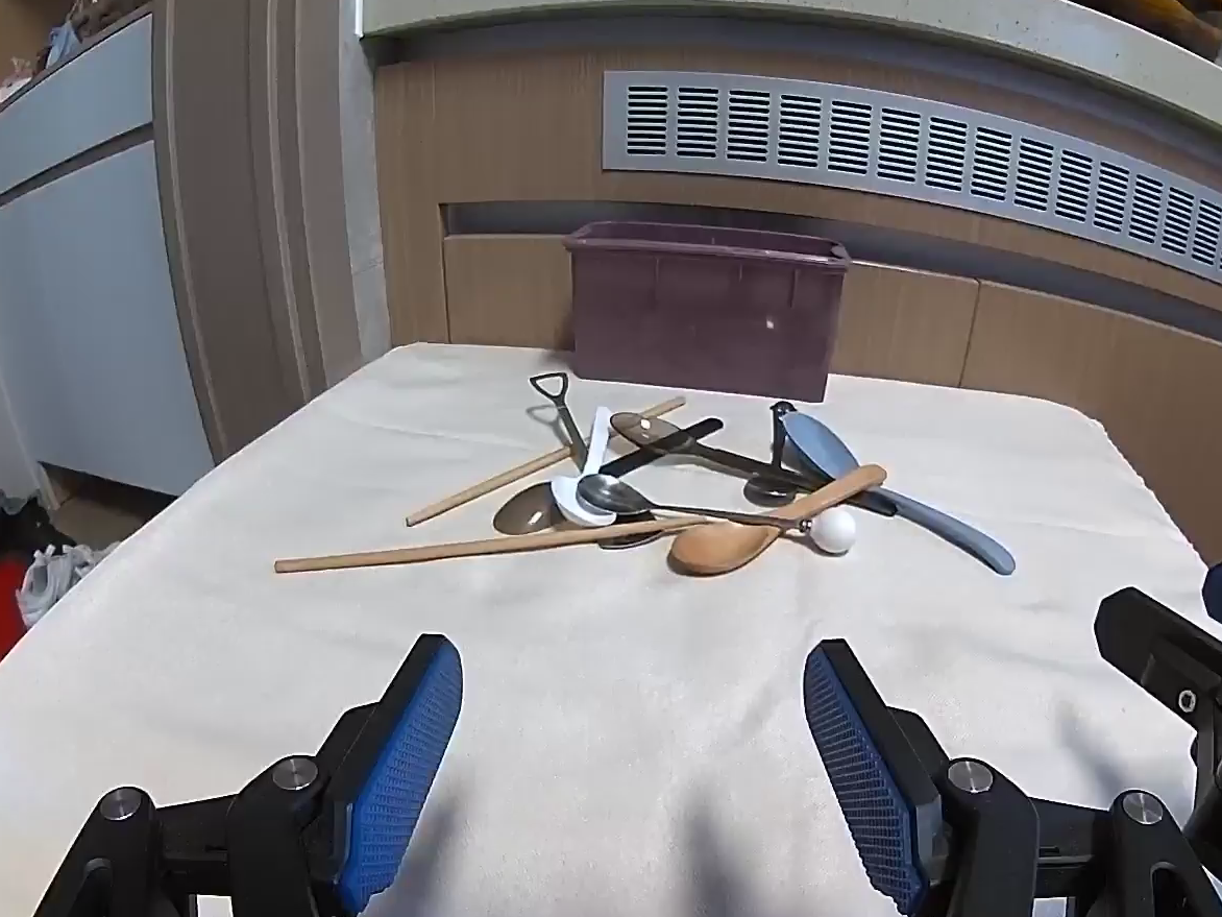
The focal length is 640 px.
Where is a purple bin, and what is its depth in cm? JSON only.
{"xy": [700, 307], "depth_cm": 42.0}
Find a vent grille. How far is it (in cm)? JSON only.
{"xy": [850, 138], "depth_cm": 40.4}
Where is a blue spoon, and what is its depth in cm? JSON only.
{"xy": [822, 449], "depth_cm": 34.9}
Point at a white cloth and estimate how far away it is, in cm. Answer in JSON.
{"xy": [630, 891], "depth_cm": 15.3}
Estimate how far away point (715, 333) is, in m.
0.428
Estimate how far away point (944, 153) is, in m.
0.393
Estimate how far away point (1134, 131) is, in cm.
33.6
